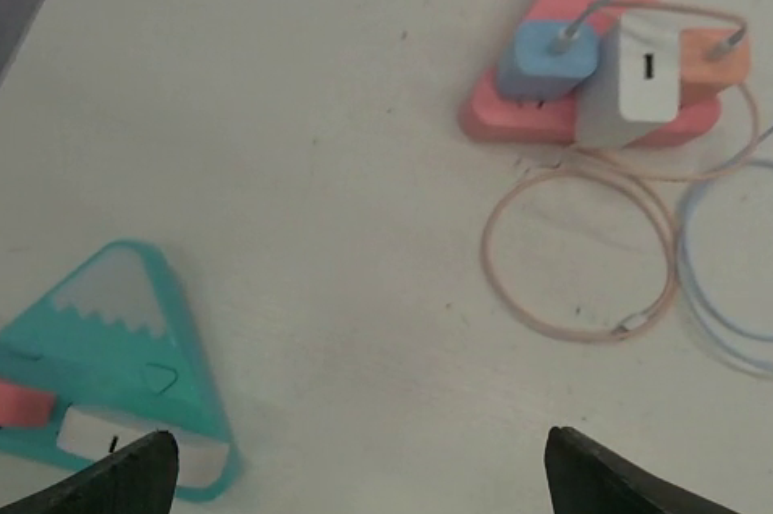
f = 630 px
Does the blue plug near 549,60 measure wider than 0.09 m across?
no

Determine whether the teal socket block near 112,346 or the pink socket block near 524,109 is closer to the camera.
the teal socket block

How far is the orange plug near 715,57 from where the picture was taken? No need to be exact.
0.32 m

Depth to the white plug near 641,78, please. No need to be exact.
0.30 m

